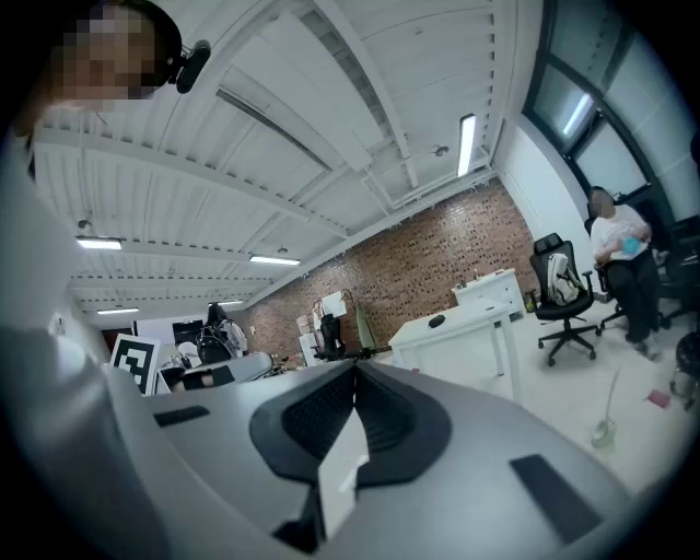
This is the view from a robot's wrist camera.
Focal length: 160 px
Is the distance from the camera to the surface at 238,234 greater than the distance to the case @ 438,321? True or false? True.
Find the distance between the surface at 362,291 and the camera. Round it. 3.53 metres.
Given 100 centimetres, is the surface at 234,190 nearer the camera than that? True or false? False.
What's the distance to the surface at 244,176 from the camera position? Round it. 1.54 metres.
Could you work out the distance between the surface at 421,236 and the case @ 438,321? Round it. 2.34 metres.
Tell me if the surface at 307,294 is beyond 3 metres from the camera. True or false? True.
